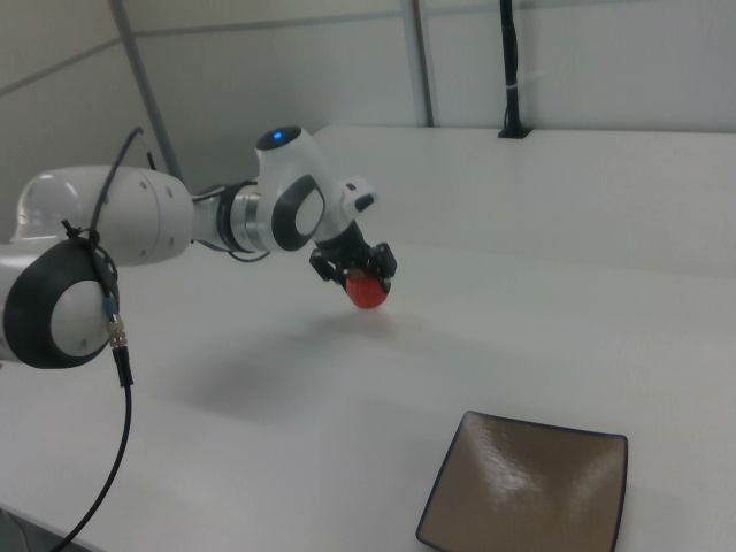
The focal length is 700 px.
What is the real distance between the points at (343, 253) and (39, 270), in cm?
55.8
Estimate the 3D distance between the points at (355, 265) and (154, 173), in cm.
44.5
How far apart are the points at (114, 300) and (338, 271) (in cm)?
56.1
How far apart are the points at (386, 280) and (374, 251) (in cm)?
7.0
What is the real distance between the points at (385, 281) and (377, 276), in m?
0.021
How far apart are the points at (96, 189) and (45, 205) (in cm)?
4.9
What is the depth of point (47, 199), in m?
0.664
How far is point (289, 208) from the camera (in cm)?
93.8
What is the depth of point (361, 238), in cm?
112.1
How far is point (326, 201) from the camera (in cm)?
103.0
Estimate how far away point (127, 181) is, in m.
0.720
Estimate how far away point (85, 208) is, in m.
0.672
